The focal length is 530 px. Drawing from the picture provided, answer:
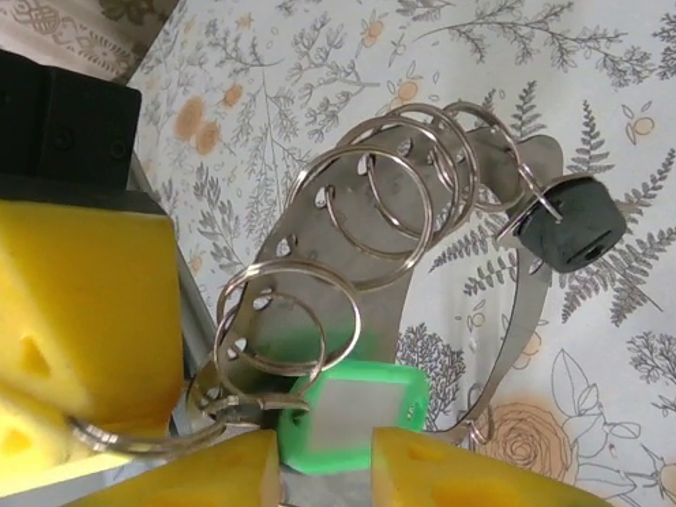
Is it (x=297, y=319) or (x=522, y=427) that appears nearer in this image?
(x=297, y=319)

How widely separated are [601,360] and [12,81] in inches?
8.39

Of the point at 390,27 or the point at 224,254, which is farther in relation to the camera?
the point at 224,254

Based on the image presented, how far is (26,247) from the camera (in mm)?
71

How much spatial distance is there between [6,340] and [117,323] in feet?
0.049

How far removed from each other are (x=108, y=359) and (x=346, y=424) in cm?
5.0

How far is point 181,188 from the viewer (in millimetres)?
427

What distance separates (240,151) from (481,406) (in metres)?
0.251

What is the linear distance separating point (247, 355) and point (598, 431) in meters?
0.162

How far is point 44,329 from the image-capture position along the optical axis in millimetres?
69

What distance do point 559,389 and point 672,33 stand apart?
0.153m

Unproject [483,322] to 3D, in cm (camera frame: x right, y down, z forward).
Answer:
(6.5, 3.1, 24.0)

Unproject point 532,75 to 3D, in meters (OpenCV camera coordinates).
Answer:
(0.092, -0.085, 0.256)

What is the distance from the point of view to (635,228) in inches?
8.31

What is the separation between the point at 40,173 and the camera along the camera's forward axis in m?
0.126

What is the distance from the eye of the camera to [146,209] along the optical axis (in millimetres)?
95

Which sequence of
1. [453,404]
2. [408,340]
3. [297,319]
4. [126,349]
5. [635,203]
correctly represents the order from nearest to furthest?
[126,349] → [297,319] → [635,203] → [453,404] → [408,340]

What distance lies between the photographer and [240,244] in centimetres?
36.2

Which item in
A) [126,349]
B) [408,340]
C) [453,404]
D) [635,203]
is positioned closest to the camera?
[126,349]

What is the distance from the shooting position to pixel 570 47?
0.247m

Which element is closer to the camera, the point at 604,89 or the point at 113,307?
the point at 113,307

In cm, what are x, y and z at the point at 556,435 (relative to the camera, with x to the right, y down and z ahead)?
(8.5, 7.1, 21.0)

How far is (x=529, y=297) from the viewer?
0.749 ft
